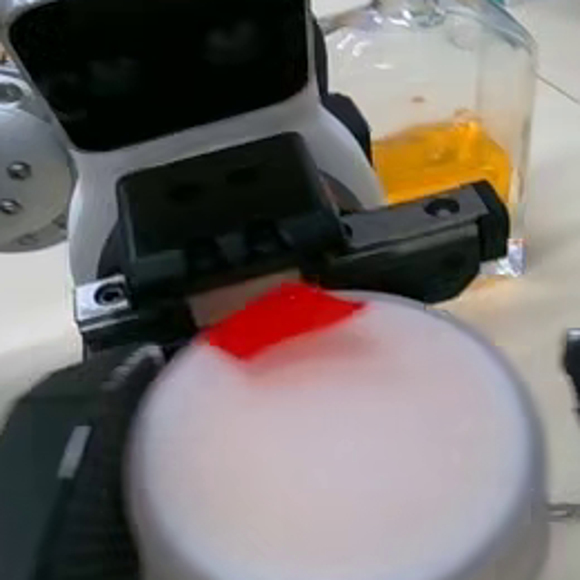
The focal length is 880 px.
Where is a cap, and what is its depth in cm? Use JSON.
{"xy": [337, 482], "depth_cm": 8.2}
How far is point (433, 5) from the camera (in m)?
0.327
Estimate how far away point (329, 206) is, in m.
0.143
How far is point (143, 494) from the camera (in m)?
0.083
